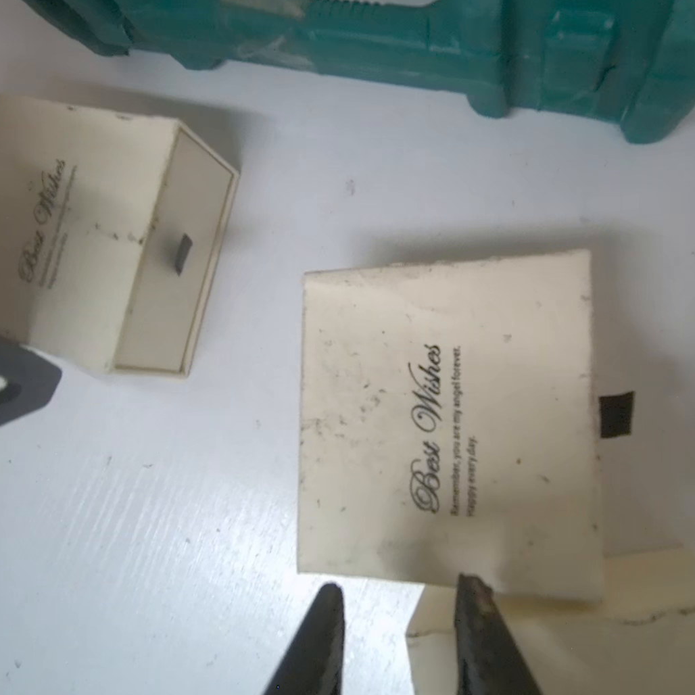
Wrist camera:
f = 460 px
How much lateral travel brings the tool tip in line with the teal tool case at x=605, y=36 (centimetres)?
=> 5.2 centimetres right, more or less.
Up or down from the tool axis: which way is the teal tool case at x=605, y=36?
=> It's up in the gripper's frame.
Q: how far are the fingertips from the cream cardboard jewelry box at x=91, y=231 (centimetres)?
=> 13.8 centimetres, roughly.
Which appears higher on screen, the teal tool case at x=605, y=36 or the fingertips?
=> In the image, the teal tool case at x=605, y=36 appears higher than the fingertips.
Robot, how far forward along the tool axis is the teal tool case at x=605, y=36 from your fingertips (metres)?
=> 0.067 metres from the fingertips.
